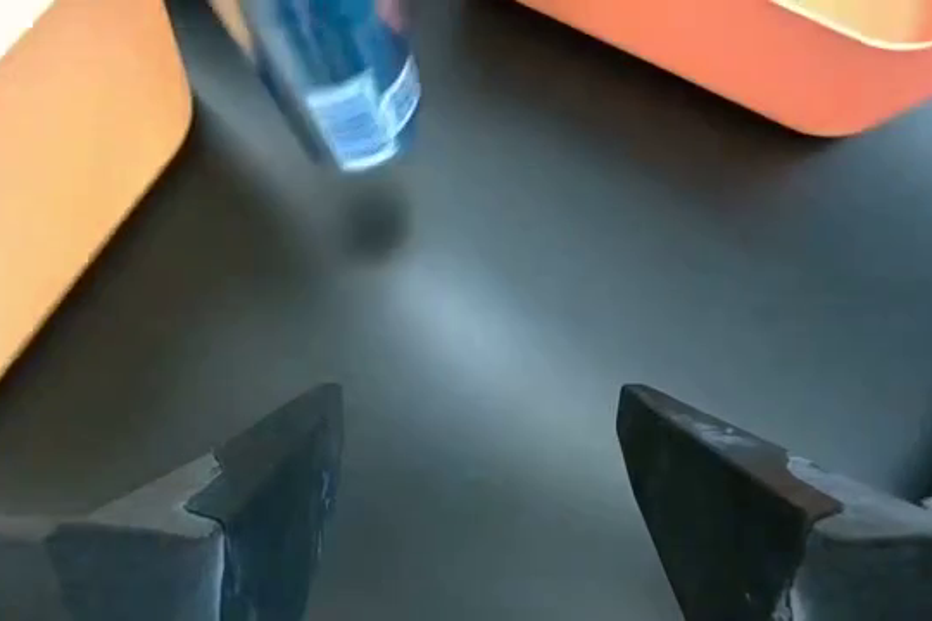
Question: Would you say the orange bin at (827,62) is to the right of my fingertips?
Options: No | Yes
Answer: Yes

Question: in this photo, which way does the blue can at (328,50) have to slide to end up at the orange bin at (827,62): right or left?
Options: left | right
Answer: right

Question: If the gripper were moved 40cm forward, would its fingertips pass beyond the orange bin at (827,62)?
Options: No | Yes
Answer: Yes

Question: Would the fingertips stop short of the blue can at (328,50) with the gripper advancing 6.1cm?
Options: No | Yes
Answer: Yes

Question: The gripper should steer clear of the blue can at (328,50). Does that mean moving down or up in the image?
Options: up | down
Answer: down

